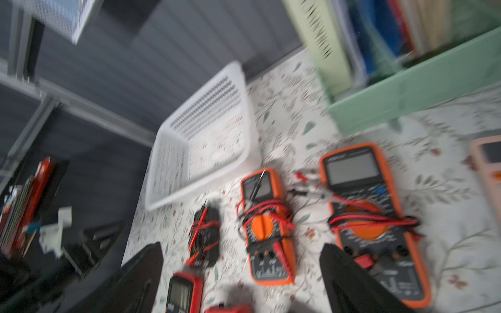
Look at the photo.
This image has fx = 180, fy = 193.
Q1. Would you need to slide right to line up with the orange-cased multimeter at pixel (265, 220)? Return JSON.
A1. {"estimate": true}

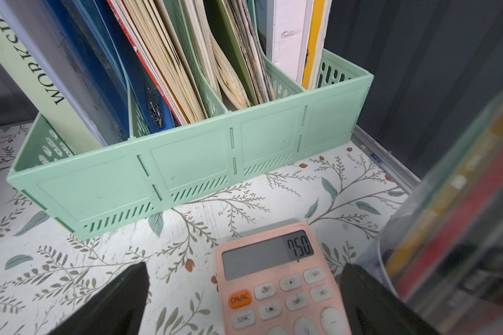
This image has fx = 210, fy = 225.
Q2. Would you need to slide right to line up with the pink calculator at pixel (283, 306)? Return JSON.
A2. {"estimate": true}

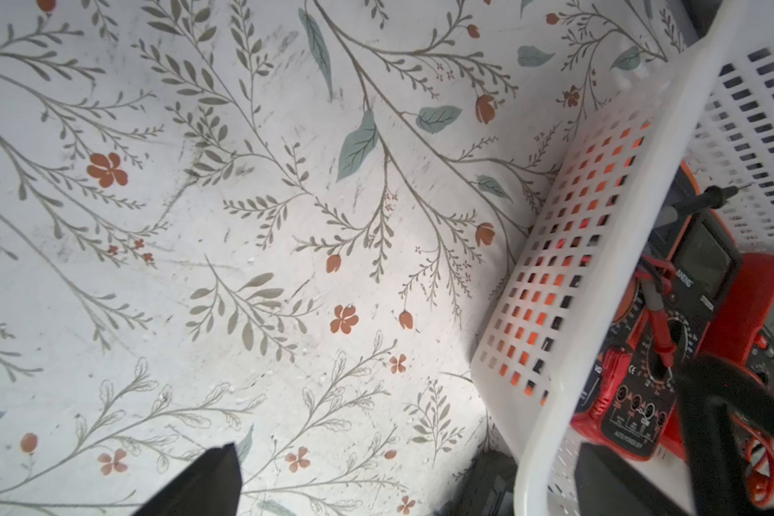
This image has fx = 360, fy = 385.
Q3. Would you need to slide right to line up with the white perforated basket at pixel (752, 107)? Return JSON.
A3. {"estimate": true}

